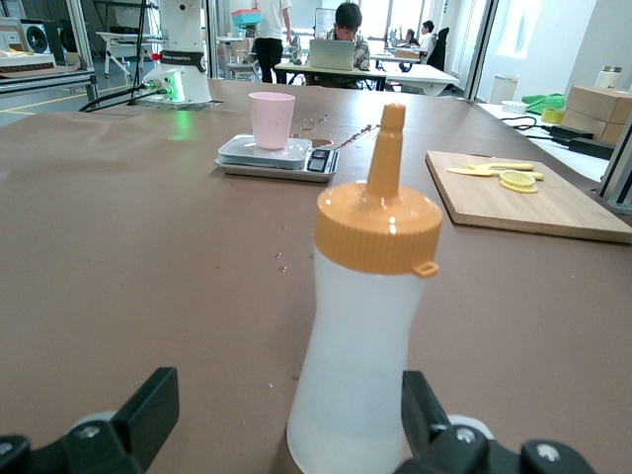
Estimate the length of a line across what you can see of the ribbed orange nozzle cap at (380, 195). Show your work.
Real span ~ 6.4 cm
Edges: (374, 272), (388, 105)
Span in pixels = sqrt((388 - 374)**2 + (272 - 105)**2) = 168 px
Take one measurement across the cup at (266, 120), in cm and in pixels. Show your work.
Real span ~ 6.7 cm
Edges: (251, 120), (291, 120)
Span in pixels = 291 - 251 = 40 px
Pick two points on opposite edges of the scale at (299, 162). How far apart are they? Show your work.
Real span ~ 20.3 cm
Edges: (218, 152), (337, 163)
Span in pixels = sqrt((337 - 218)**2 + (163 - 152)**2) = 120 px
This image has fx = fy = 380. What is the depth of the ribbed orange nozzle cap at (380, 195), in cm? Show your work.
Distance = focal length * real span / span in pixels = 380 * 6.4 / 168 = 14.5 cm
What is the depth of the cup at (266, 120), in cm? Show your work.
Distance = focal length * real span / span in pixels = 380 * 6.7 / 40 = 63.6 cm
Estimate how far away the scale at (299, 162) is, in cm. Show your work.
Distance = focal length * real span / span in pixels = 380 * 20.3 / 120 = 64.3 cm
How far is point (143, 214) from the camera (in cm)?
48.9
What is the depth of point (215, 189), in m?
0.58
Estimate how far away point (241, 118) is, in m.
1.04
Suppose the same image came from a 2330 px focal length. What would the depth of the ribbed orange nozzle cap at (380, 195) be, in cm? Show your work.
Distance = focal length * real span / span in pixels = 2330 * 6.4 / 168 = 88.8 cm
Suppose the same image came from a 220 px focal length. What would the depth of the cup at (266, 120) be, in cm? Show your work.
Distance = focal length * real span / span in pixels = 220 * 6.7 / 40 = 36.9 cm
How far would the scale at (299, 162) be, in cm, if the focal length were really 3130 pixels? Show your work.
Distance = focal length * real span / span in pixels = 3130 * 20.3 / 120 = 529.5 cm
